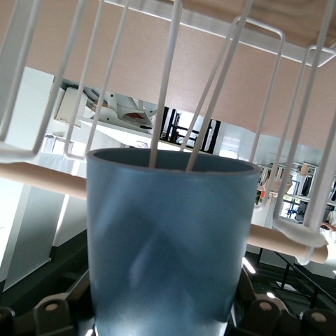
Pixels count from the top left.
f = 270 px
Measure how far the surface at (134, 248) and the cup located at (169, 241) are from each other. In millimeters, please. Tell me briefly.
Answer:
It comes to 14 mm.
Is the surface at (245, 95) at less than 300 mm from the camera? True or false?
Answer:
False.
Find the real distance, not the image one, between the surface at (121, 22) and the surface at (301, 237). In millimeters, please. Tell me briefly.
Answer:
Just about 247 mm.
distance camera the surface at (134, 248)
In millimeters, please. Tell me briefly.
Answer:
Estimated at 109 mm.
